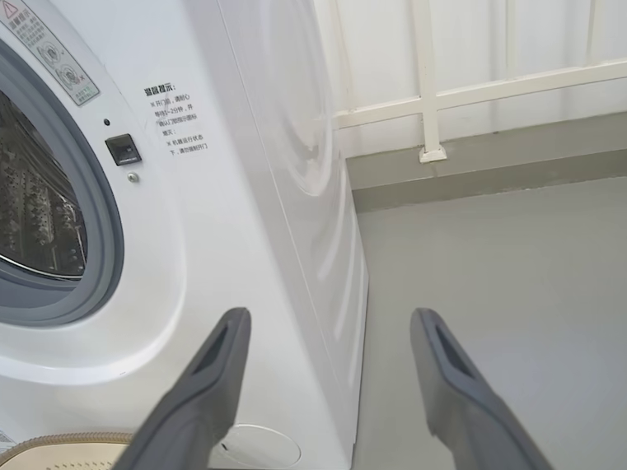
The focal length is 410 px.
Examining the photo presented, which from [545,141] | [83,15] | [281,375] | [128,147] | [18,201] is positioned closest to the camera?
[83,15]

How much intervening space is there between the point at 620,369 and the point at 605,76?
74.1 centimetres

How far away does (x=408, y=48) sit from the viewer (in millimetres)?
975

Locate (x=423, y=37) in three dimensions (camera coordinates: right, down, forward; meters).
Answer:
(0.251, -0.448, 0.926)

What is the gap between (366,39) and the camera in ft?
3.208

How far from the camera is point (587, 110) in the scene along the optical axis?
107.4 cm

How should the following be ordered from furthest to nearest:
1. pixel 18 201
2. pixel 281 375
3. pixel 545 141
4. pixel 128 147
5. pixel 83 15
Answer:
1. pixel 545 141
2. pixel 18 201
3. pixel 281 375
4. pixel 128 147
5. pixel 83 15

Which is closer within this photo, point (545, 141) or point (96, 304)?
point (96, 304)

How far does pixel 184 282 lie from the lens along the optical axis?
357 millimetres

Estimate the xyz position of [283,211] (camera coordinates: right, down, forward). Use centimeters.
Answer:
(-2.5, -2.0, 36.2)

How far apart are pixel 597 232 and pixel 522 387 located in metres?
0.449

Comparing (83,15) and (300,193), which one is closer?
(83,15)

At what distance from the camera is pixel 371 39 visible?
977 millimetres

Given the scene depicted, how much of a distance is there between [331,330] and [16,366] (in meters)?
0.390

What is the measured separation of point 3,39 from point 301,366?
0.354 meters

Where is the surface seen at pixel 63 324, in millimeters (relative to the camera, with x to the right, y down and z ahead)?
(-278, 101, 445)

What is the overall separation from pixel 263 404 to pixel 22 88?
1.180 ft

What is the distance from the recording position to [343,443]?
46.7cm

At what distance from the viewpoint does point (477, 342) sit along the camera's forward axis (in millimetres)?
644

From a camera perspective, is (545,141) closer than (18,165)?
No

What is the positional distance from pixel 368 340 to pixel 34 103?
1.895 feet

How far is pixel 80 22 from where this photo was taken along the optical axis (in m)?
0.254

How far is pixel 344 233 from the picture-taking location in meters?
0.618
